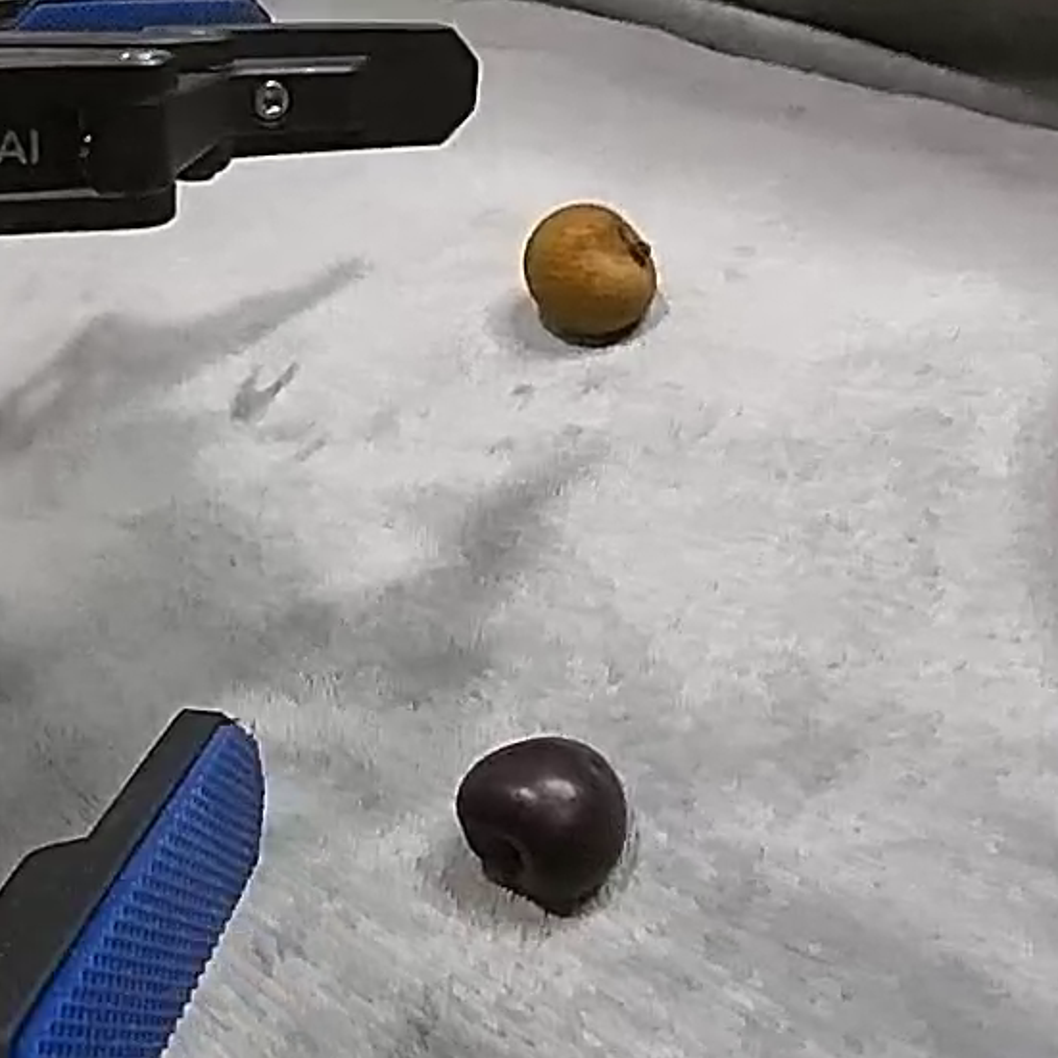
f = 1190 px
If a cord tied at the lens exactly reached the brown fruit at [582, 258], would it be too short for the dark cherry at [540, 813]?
no
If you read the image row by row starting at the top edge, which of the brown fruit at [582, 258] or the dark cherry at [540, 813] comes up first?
the brown fruit
